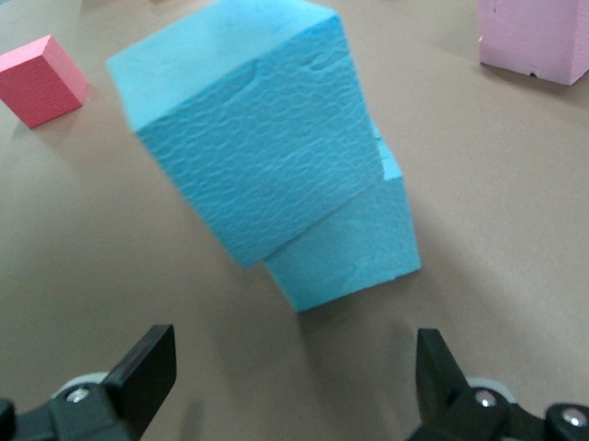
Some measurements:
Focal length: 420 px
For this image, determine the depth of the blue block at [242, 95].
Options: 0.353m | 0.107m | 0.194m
0.107m
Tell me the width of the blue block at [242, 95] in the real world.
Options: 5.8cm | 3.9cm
5.8cm
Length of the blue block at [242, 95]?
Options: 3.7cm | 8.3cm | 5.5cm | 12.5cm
8.3cm
